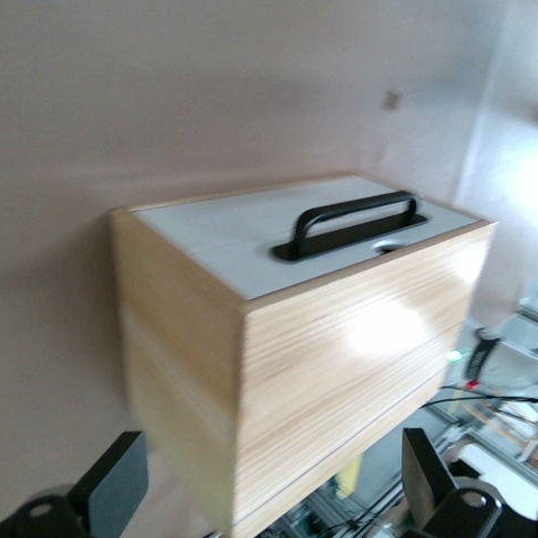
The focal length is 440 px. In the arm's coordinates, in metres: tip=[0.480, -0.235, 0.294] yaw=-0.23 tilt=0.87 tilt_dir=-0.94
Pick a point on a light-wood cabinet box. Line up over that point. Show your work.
Light-wood cabinet box: pixel (271, 369)
Spot straight below the gripper: (39, 198)
Error right in the image ≈ 0.069 m
Error up in the image ≈ -0.089 m
Image right, in the arm's axes = (cos(yaw), sin(yaw)) = (cos(-0.23), sin(-0.23)) = (0.974, -0.228)
Image up, in the arm's axes = (-sin(yaw), cos(yaw)) = (0.228, 0.974)
Move = error right × image right + error up × image up = 0.069 × (0.974, -0.228) + (-0.089) × (0.228, 0.974) = (0.047, -0.102) m
New position = tip + move = (0.480, -0.235) + (0.047, -0.102) = (0.527, -0.337) m
Length of the move = √(0.047² + (-0.102)²) = 0.112 m
Already lined up (within 0.02 m)? 0.112 ≥ 0.02, so no
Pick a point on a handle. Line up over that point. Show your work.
Handle: pixel (304, 247)
Spot straight below the gripper: (39, 198)
Error right in the image ≈ 0.144 m
Error up in the image ≈ -0.039 m
Image right, in the arm's axes = (cos(yaw), sin(yaw)) = (cos(-0.23), sin(-0.23)) = (0.974, -0.228)
Image up, in the arm's axes = (-sin(yaw), cos(yaw)) = (0.228, 0.974)
Move = error right × image right + error up × image up = 0.144 × (0.974, -0.228) + (-0.039) × (0.228, 0.974) = (0.131, -0.071) m
New position = tip + move = (0.480, -0.235) + (0.131, -0.071) = (0.611, -0.306) m
Length of the move = √(0.131² + (-0.071)²) = 0.149 m
Already lined up (within 0.02 m)? 0.149 ≥ 0.02, so no
